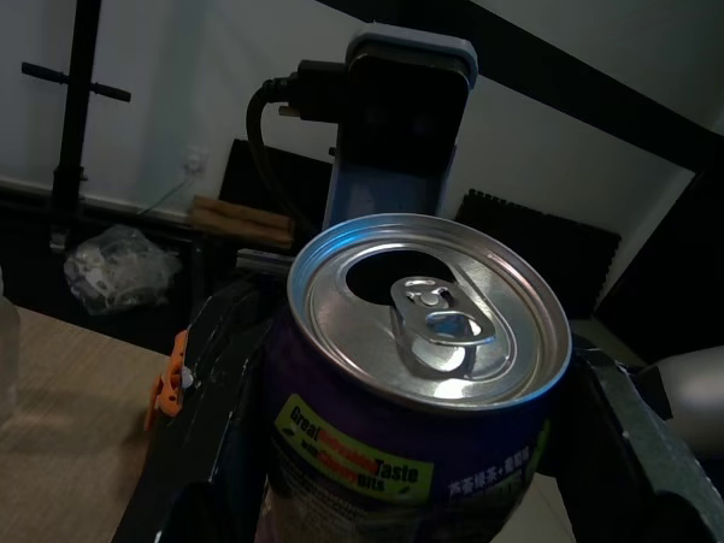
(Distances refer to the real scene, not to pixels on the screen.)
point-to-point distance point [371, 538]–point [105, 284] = 100.9cm
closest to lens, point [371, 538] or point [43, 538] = Point [371, 538]
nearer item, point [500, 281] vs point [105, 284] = Point [500, 281]
